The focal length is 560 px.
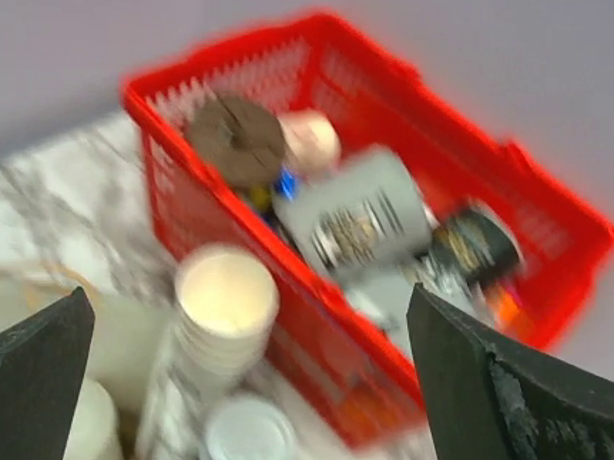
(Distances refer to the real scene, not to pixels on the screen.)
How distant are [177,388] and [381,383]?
244mm

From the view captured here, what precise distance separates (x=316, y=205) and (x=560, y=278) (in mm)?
261

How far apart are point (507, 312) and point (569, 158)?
7.12 inches

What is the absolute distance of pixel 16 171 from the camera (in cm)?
70.1

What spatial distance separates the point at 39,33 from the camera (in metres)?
0.713

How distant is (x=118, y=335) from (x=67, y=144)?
44.0 centimetres

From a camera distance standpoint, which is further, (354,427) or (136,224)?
(136,224)

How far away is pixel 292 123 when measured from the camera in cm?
69.3

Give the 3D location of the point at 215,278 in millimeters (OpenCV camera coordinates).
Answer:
(-81, 43, 488)

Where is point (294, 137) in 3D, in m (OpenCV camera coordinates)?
(-0.016, -0.111, 0.672)

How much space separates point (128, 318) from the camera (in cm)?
38.6

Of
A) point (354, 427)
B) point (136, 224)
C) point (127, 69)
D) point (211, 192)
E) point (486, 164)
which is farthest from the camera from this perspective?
point (127, 69)

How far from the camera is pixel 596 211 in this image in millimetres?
579

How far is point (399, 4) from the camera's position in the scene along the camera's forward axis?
647 millimetres

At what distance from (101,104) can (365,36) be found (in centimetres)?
40.8

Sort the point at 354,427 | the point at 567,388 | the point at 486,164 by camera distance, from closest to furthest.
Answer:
1. the point at 567,388
2. the point at 354,427
3. the point at 486,164

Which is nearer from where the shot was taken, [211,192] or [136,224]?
[211,192]

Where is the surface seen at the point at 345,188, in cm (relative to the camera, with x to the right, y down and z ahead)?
(3.4, -3.7, 50.8)

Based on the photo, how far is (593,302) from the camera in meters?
0.668

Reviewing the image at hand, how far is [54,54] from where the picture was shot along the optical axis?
0.755 m

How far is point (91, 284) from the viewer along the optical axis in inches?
25.21

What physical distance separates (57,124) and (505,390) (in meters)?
0.816
